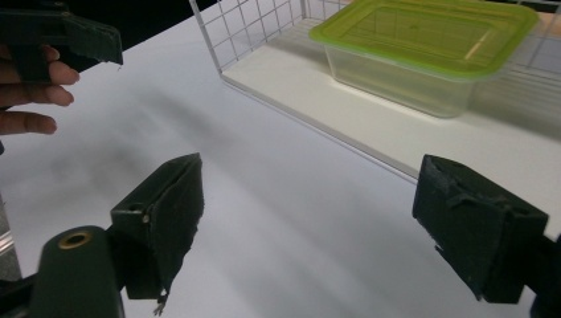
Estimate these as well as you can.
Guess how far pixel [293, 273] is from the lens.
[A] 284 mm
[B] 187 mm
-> [B]
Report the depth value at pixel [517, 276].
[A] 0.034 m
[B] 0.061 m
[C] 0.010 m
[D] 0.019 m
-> [B]
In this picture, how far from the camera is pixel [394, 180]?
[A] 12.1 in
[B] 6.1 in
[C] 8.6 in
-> [C]
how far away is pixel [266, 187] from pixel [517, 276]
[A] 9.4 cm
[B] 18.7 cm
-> [B]
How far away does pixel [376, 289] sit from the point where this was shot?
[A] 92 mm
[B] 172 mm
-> [B]
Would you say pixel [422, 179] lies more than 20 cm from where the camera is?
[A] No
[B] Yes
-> [A]
